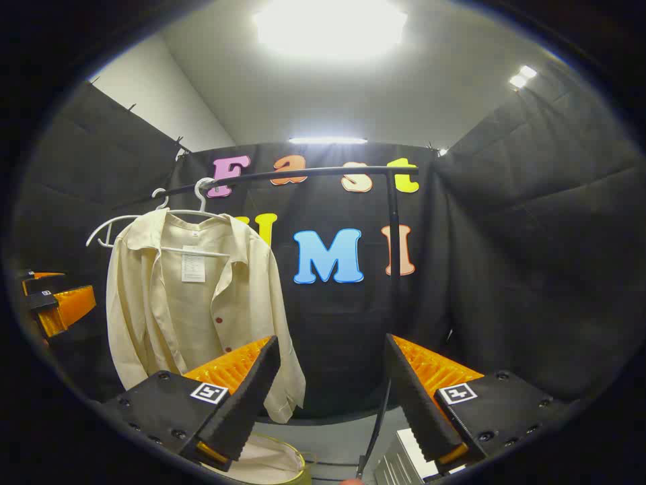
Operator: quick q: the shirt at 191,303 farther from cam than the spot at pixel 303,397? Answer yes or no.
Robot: No
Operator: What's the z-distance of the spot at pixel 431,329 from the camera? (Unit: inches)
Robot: 36.5 in
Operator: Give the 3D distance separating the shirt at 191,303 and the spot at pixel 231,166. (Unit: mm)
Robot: 1114 mm
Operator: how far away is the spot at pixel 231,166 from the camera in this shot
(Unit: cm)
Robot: 120.8 cm
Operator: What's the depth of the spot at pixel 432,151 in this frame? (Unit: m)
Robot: 1.223 m
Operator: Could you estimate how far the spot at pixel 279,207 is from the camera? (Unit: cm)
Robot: 115.0 cm
